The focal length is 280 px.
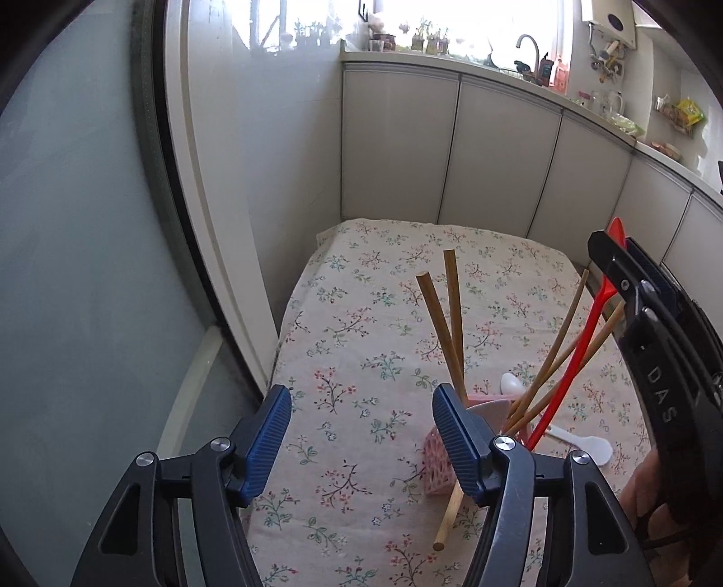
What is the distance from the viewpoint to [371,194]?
102.0cm

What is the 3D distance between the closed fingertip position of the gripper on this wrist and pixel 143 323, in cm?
14.2

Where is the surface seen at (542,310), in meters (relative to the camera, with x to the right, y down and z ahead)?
(0.331, -0.012, 0.439)

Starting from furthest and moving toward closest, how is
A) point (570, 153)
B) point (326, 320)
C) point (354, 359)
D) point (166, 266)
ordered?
1. point (570, 153)
2. point (326, 320)
3. point (354, 359)
4. point (166, 266)

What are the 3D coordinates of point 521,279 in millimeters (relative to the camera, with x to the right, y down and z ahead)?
(318, -77, 494)

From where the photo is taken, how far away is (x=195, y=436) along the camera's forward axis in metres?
0.177

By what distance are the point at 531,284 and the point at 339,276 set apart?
378 millimetres

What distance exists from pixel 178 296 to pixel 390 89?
951 millimetres

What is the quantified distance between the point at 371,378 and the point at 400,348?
6.3 cm

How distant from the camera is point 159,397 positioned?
0.151 meters

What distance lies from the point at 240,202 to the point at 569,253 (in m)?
1.331

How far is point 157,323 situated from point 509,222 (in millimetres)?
1172

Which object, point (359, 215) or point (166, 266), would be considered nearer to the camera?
point (166, 266)

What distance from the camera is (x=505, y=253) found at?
0.547 meters

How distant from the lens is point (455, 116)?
0.731 metres

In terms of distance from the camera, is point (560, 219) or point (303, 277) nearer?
point (303, 277)

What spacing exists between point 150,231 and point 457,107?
0.984m

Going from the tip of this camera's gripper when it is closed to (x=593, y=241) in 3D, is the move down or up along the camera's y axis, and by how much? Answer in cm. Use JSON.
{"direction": "up", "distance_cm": 7.6}

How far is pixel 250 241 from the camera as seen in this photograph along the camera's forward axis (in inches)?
9.27

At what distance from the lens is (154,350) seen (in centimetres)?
14.8

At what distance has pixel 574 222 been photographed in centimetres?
88.7

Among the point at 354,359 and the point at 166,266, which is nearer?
the point at 166,266

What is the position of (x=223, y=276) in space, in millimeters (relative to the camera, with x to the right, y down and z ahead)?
(-109, -32, 198)

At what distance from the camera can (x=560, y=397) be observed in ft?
0.479

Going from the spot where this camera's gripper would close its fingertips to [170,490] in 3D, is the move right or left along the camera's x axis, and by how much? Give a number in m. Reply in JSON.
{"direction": "left", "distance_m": 0.057}

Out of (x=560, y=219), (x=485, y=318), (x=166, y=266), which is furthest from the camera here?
(x=560, y=219)

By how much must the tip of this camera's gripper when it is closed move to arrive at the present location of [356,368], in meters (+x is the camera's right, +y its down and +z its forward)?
(-0.008, 0.028, 0.212)
